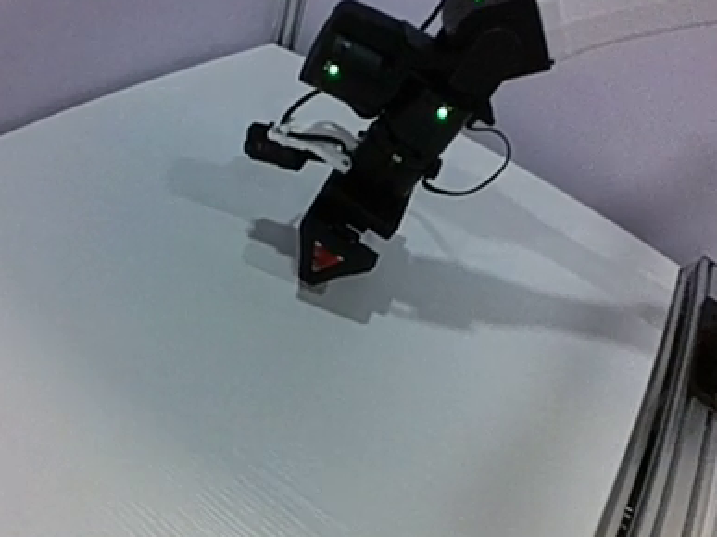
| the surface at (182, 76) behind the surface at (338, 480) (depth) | 39 centimeters |
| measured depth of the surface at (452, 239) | 67 centimeters |
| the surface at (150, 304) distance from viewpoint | 48 centimeters |
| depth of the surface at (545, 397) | 52 centimeters |
